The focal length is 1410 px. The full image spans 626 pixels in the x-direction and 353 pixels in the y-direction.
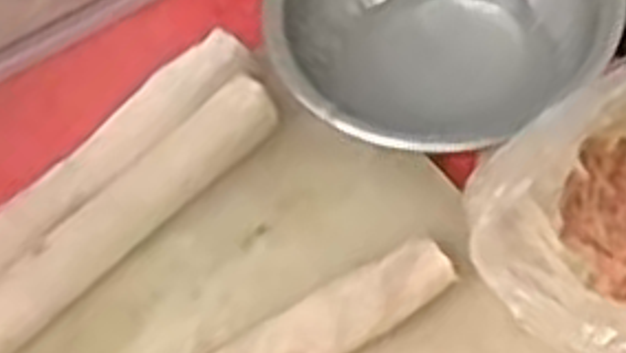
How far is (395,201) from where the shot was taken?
24.76 inches

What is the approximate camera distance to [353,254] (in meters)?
0.623

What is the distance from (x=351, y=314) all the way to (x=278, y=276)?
5.2cm

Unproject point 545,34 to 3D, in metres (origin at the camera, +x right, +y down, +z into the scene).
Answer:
(0.110, -0.068, 0.662)

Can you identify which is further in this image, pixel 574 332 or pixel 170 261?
pixel 170 261

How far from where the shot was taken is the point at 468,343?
0.577 metres

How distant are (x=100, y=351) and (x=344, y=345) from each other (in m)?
0.102

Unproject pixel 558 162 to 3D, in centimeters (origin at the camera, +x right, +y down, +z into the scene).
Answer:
(9.8, -0.6, 55.7)

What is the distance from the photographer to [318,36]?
659mm

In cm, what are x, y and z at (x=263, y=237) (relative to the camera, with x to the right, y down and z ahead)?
(-2.1, 2.6, 62.5)

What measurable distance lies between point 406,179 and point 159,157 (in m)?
0.109

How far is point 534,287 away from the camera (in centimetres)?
52.7

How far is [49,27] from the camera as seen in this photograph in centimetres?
70.6

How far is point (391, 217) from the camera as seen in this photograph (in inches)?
24.67

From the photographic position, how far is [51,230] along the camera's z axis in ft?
2.028

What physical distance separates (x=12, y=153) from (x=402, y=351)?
22.0cm

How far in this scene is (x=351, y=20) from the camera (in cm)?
66.8

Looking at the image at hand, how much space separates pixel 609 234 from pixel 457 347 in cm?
8.0
